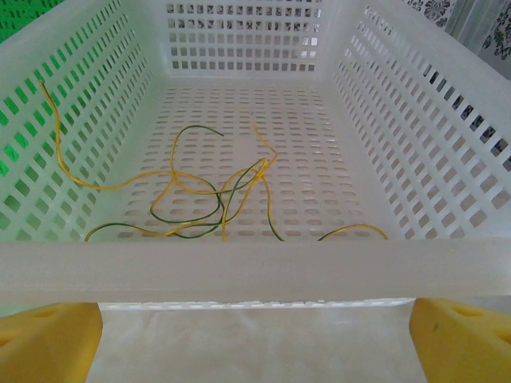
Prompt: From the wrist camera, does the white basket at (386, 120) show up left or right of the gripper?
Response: Right

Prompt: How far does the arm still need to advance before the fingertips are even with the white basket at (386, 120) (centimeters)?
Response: 15.6 centimeters

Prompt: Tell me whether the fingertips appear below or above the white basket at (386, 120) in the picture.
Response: Below

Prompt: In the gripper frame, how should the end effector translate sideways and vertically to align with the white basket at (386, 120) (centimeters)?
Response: Right 9.3 centimeters, then up 2.3 centimeters

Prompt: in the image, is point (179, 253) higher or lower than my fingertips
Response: Higher

